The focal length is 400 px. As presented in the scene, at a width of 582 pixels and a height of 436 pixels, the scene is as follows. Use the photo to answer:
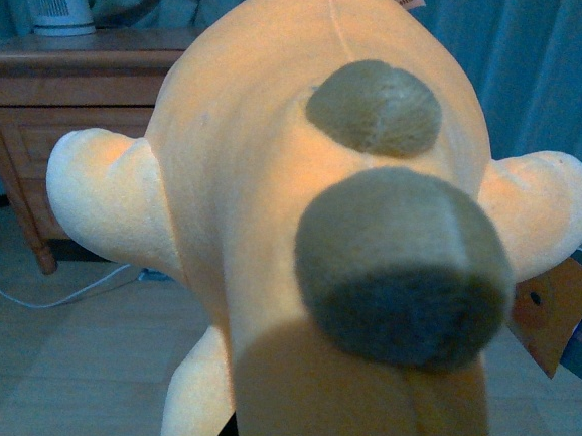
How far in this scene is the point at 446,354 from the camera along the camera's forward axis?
0.048 m

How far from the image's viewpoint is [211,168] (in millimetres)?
89

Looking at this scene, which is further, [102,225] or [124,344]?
[124,344]

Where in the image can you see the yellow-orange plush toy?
(290, 182)

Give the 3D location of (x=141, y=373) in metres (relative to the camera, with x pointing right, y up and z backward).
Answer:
(-0.273, -0.284, -0.715)

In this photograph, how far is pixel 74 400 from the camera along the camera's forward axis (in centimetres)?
66.9

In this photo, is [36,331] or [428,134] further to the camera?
[36,331]

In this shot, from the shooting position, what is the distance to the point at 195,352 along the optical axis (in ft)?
0.394

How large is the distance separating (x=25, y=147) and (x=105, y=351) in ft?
1.501

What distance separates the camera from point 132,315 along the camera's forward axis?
850mm

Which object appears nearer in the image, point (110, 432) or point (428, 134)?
point (428, 134)

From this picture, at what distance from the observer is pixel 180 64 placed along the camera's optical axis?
0.401ft

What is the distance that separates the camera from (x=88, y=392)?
2.224ft

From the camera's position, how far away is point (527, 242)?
124 mm

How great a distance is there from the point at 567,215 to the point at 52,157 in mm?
158

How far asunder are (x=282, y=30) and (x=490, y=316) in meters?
0.086

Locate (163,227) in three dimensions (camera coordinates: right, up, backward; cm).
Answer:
(-3.5, -0.3, -10.9)

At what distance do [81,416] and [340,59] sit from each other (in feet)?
2.465

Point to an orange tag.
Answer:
[544,316]
